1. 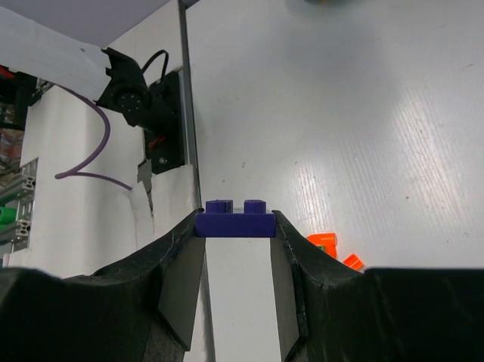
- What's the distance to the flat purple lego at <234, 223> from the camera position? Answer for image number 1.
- approx. 0.116m
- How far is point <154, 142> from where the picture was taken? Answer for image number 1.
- approx. 0.541m
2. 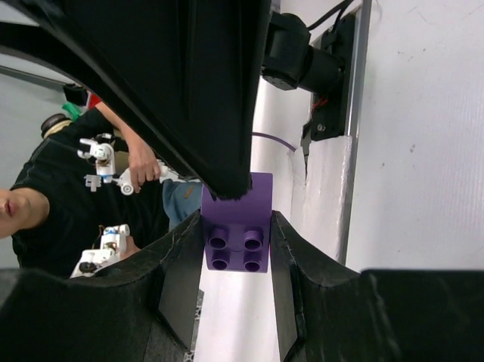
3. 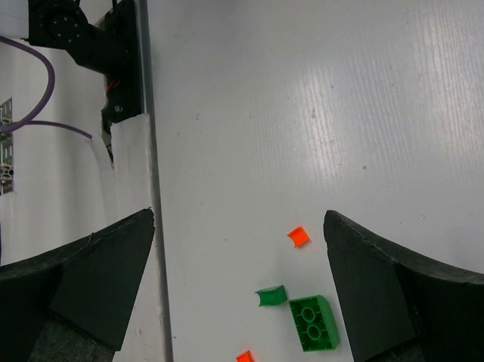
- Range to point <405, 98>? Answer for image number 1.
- approx. 0.354m
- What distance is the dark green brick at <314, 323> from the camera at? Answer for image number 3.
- approx. 0.275m
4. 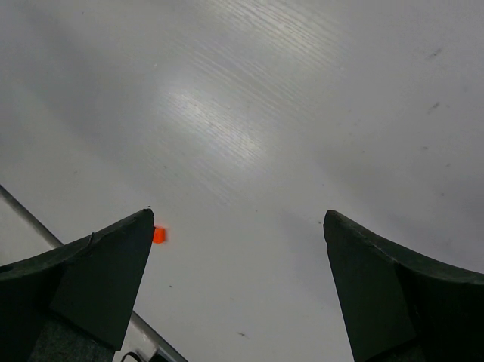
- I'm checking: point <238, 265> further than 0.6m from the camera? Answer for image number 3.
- no
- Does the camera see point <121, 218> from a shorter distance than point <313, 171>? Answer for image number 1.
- no
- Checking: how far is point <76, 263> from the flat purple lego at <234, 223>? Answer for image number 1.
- approx. 0.616m
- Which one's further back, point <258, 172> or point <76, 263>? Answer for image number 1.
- point <76, 263>
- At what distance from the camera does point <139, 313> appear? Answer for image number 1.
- approx. 0.062m
